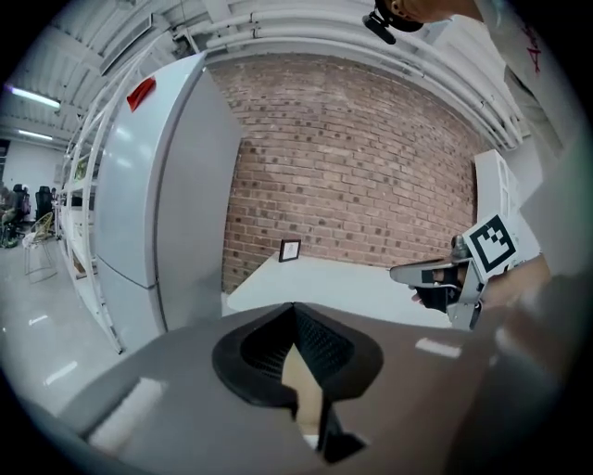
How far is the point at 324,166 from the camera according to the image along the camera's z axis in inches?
32.28

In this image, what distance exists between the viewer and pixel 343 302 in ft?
1.242

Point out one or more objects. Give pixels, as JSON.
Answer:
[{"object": "tan drawer", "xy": [302, 381]}]

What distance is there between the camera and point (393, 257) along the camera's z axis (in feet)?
2.808

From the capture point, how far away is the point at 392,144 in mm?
778

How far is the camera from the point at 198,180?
0.500 metres

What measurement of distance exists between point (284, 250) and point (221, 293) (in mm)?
645

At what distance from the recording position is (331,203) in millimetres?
842

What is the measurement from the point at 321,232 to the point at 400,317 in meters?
0.623

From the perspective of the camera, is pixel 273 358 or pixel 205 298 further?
pixel 205 298

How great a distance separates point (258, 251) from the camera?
2.922 ft

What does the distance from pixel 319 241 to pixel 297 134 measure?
0.727m

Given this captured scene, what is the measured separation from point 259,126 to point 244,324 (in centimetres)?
111.6

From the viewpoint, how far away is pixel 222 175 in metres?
0.681

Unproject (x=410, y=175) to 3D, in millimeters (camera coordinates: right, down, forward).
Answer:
(847, -442, 794)

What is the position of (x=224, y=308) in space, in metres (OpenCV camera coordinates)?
(-0.519, 0.537, 0.912)

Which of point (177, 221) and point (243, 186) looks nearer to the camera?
point (177, 221)

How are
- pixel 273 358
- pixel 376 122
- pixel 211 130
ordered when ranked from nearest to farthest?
pixel 273 358
pixel 211 130
pixel 376 122
